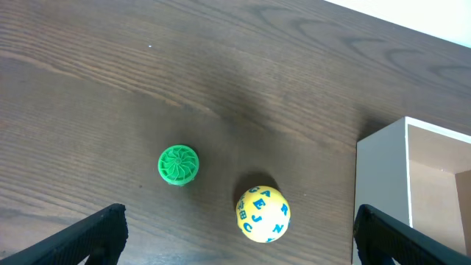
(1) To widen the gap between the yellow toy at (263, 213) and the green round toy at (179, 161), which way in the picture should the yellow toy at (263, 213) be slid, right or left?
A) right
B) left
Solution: A) right
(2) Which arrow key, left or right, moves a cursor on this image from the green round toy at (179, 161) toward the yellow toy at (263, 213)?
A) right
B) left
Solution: A) right
